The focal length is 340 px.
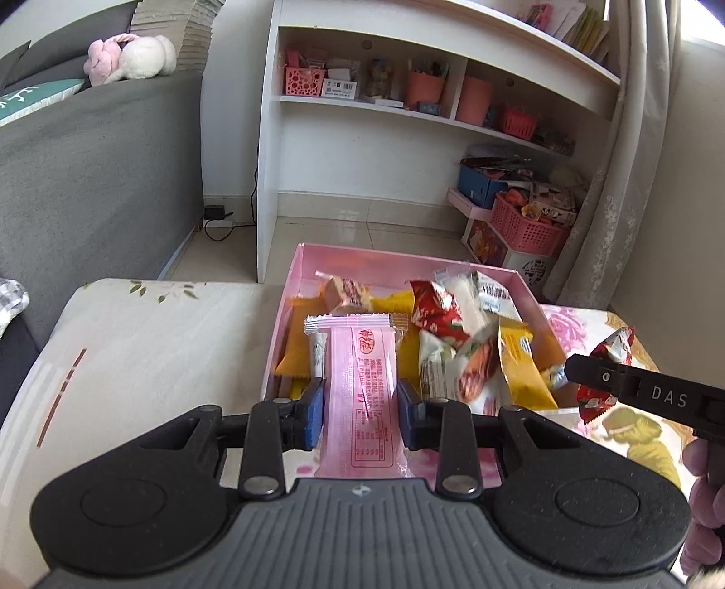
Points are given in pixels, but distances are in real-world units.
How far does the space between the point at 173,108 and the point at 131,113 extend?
0.696ft

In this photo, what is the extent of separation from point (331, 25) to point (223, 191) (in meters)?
0.701

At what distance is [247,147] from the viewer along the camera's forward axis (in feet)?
3.124

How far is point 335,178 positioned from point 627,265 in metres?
1.017

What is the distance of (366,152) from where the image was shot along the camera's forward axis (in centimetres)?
106.9

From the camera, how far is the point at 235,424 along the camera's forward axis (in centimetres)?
8.9

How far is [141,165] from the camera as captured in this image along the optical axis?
21.00 inches

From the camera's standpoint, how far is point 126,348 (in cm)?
25.2

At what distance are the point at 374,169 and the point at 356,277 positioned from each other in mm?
878

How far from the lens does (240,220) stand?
1.072 m

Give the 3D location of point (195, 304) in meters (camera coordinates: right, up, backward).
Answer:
(-0.164, 0.003, -0.309)

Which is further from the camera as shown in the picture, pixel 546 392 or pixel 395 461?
pixel 546 392

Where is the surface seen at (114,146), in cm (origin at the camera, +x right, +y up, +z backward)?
(-42.4, 28.0, -42.0)

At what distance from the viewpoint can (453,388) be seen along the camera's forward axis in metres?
0.196

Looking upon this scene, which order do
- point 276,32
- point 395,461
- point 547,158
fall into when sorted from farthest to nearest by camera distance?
1. point 547,158
2. point 276,32
3. point 395,461

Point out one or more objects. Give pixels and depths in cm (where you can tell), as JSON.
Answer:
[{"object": "plush toy", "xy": [132, 59]}, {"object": "long pink plastic wafer packet", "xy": [360, 390], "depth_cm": 13.9}, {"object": "open pink rectangular cardboard box", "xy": [408, 261], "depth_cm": 35.5}, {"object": "grey sofa", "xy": [91, 168], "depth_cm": 37.0}]

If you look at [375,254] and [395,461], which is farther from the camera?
[375,254]

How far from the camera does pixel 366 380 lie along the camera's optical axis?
14.2cm
